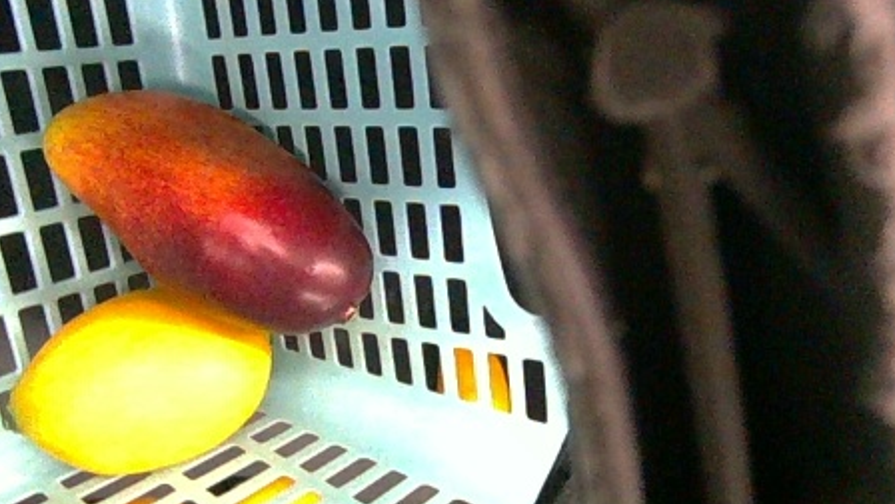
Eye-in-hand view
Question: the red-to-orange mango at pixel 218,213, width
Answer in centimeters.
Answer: Best guess: 6.2 centimeters.

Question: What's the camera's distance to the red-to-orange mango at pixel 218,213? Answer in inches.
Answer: Approximately 10.2 inches.

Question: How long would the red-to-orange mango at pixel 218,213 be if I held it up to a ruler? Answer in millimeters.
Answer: Around 119 millimeters long.

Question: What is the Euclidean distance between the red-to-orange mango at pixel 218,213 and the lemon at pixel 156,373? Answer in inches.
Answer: Somewhere around 2.6 inches.

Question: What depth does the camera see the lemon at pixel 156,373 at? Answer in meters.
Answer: 0.279 meters.

